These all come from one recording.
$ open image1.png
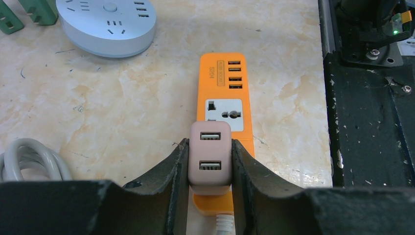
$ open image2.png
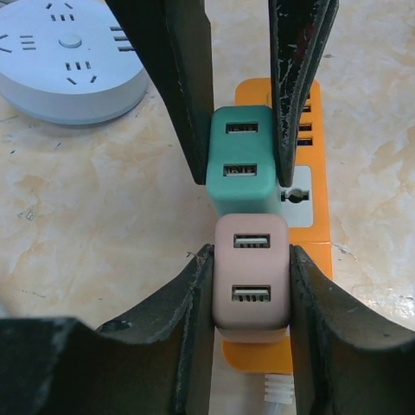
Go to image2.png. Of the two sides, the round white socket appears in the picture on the left.
